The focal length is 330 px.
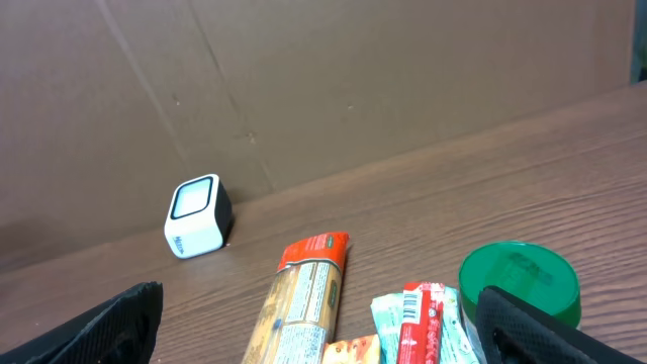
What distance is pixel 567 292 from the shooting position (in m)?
0.179

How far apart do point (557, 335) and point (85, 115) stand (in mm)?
747

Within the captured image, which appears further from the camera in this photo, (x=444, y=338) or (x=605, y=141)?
(x=605, y=141)

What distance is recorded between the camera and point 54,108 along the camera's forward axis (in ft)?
1.989

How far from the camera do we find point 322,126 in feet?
1.968

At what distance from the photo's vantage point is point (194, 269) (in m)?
0.494

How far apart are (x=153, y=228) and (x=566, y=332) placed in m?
0.761

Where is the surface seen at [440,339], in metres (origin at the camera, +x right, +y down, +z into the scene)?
(0.087, 0.116, 0.238)

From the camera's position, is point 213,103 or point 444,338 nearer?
point 444,338

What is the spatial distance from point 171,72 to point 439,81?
0.463 m

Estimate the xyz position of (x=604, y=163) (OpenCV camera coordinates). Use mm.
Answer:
(345, -21, 395)

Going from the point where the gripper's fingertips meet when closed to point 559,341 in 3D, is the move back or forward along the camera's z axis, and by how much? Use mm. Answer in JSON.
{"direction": "back", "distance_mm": 32}

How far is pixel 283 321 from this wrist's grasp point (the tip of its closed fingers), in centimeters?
22.6

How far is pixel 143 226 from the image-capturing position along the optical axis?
714mm

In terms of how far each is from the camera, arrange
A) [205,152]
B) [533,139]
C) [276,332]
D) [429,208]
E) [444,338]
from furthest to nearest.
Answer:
[205,152]
[533,139]
[429,208]
[276,332]
[444,338]

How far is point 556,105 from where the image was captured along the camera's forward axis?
568 mm

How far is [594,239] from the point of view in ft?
0.997

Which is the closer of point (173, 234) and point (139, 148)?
point (173, 234)

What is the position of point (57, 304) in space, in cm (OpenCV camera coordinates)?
(-43.9, 20.7, 54.0)

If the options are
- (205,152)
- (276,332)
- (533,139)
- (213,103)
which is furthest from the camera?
(205,152)

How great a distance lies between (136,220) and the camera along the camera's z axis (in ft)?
2.321

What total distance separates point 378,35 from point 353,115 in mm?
137

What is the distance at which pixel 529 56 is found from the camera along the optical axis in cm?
53.4

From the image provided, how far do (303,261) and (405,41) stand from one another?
15.43 inches

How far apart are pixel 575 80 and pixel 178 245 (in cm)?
71.1

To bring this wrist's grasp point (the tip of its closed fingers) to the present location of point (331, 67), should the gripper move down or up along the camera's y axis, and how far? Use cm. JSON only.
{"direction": "up", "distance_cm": 22.7}

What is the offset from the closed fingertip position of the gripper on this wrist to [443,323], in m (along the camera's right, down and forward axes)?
(0.093, 0.074, 0.153)
